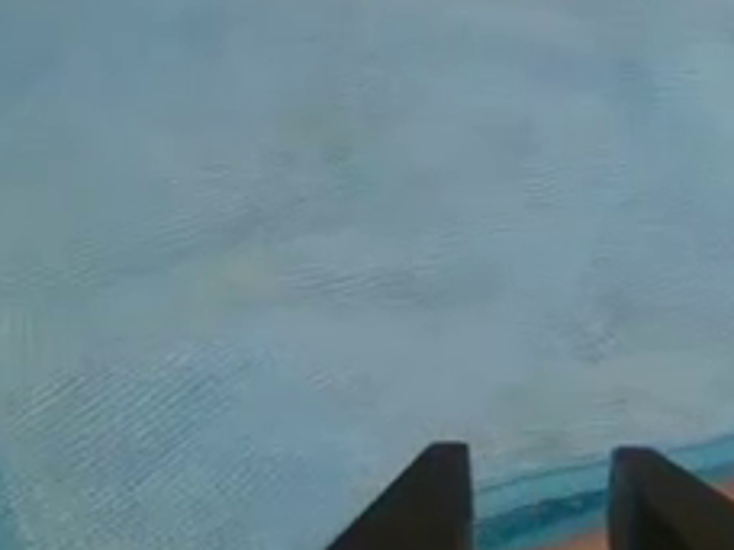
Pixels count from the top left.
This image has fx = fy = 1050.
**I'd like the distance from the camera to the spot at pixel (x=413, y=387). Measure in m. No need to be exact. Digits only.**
0.18

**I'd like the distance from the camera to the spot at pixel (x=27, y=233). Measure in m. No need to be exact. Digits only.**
0.21

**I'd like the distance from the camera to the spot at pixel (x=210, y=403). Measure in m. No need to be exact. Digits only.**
0.19

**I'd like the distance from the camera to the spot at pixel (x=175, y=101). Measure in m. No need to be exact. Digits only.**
0.23

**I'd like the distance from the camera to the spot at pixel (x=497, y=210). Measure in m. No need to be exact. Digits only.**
0.20

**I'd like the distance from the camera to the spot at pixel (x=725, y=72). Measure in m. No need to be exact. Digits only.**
0.22

